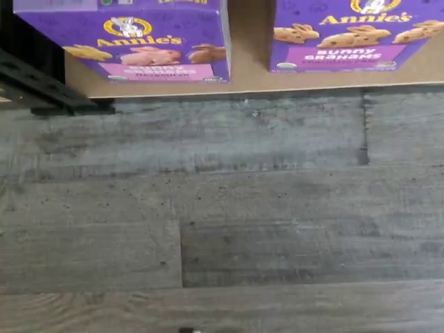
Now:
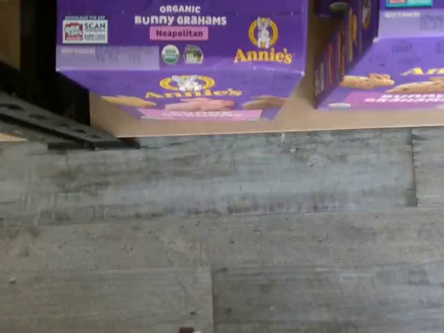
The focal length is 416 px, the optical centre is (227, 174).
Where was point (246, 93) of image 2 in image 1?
[185, 41]
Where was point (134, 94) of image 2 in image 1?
[88, 43]
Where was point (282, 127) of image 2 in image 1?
[239, 89]
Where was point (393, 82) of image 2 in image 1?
[318, 34]
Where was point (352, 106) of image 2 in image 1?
[297, 66]
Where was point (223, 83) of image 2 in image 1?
[159, 28]
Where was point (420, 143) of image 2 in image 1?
[371, 107]
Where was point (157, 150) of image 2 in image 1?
[131, 115]
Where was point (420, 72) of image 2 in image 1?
[335, 21]
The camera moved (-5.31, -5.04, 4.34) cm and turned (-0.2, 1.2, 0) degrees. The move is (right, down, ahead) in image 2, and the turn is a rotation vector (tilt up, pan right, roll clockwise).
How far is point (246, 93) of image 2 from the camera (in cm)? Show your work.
Match in image 1: (185, 41)
Lens distortion: small
Corrected for the turn = (185, 41) rotated by (0.2, -1.2, 0) degrees = (176, 39)
Disparity in x = 176 − 246 = -70 px
Pixels from centre = 176 − 227 = -51 px
Depth = (focal length × move right − pixels from centre × move ahead) / disparity = (416 × (-5.31) − (-51) × 4.34) / (-70) = (-2208.96 − (-221.34)) / (-70) = -1987.62 / (-70) = 28.4 cm
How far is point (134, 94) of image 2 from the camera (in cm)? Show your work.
Match in image 1: (88, 43)
Lens distortion: small
Corrected for the turn = (88, 43) rotated by (0.2, -1.2, 0) degrees = (78, 40)
Disparity in x = 78 − 134 = -56 px
Pixels from centre = 78 − 227 = -149 px
Depth = (focal length × move right − pixels from centre × move ahead) / disparity = (416 × (-5.31) − (-149) × 4.34) / (-56) = (-2208.96 − (-646.66)) / (-56) = -1562.3 / (-56) = 27.9 cm
